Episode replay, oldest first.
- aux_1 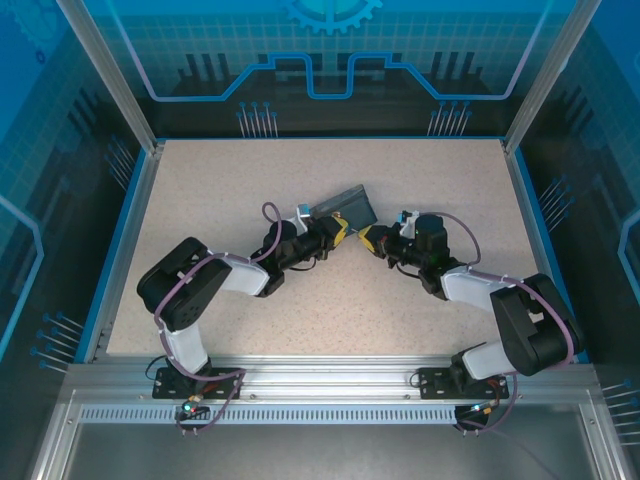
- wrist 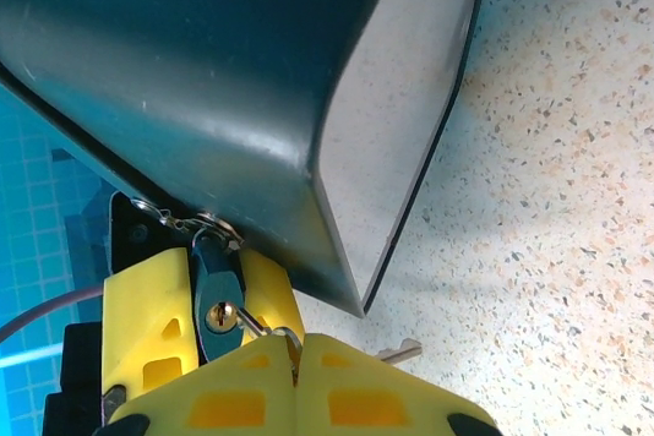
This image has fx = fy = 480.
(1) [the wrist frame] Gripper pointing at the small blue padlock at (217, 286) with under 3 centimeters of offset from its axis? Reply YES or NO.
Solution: YES
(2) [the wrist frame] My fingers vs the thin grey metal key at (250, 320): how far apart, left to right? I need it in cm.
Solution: 1.2 centimeters left
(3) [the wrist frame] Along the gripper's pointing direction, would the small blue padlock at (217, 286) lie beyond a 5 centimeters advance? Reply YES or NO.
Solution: NO
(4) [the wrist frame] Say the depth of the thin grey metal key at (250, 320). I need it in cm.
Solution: About 12.3 centimeters
